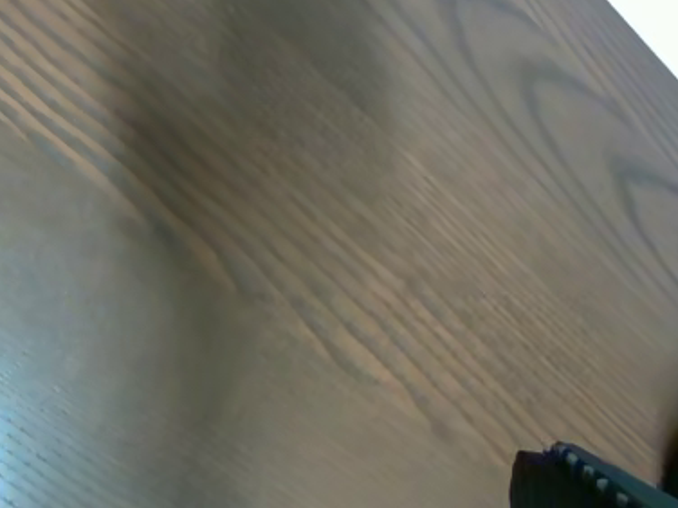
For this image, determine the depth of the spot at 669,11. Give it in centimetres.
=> About 47.5 centimetres from the camera.
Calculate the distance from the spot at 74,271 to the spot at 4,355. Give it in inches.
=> About 2.2 inches, straight-line.
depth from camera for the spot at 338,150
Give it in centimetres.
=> 37.1 centimetres from the camera.
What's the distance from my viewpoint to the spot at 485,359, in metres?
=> Depth: 0.415 metres.
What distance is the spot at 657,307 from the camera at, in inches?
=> Roughly 19.5 inches from the viewpoint.
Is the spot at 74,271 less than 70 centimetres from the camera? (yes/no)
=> yes
